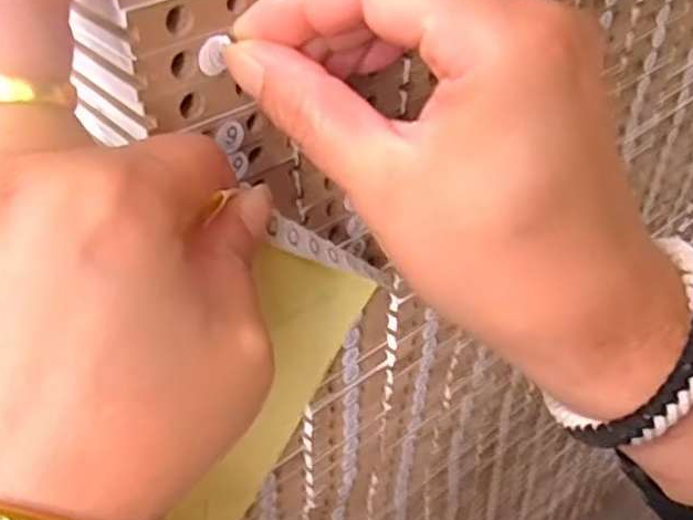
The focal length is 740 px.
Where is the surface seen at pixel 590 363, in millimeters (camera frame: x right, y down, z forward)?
(58, 25, 182)

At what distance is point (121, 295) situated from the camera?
14.4 centimetres

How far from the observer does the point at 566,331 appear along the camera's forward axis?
178mm

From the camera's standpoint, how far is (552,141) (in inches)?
6.42

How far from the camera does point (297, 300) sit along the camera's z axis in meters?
0.250

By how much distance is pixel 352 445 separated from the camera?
0.373m

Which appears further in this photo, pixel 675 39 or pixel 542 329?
pixel 675 39

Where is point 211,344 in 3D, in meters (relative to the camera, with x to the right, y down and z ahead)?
(-0.028, 0.018, 0.154)

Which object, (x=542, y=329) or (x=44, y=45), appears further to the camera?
(x=542, y=329)

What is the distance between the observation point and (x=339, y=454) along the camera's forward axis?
1.212ft

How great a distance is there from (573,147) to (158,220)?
9.1 cm

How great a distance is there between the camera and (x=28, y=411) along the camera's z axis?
13.9 centimetres

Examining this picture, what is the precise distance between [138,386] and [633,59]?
316 mm

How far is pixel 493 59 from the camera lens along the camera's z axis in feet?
0.521

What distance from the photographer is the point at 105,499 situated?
14.3cm

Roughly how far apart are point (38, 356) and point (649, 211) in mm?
438

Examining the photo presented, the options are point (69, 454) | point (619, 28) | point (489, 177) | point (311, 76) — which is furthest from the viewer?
point (619, 28)

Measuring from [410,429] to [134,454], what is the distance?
28.9cm

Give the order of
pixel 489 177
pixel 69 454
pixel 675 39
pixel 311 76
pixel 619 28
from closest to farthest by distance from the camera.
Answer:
pixel 69 454 → pixel 489 177 → pixel 311 76 → pixel 619 28 → pixel 675 39

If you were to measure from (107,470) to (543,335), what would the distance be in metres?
0.102

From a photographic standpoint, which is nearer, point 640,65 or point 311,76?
point 311,76

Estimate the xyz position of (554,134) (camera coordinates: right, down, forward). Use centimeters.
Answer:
(4.4, -2.7, 16.3)

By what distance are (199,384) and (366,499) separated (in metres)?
0.305
